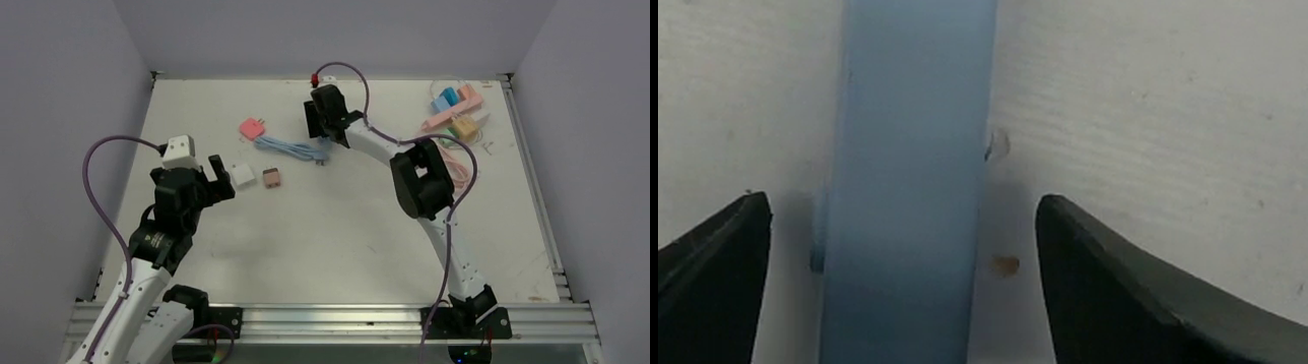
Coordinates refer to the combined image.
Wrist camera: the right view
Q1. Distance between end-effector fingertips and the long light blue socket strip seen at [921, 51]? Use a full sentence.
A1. From the fingertips, the distance to the long light blue socket strip seen at [921, 51] comes to 4.0 centimetres.

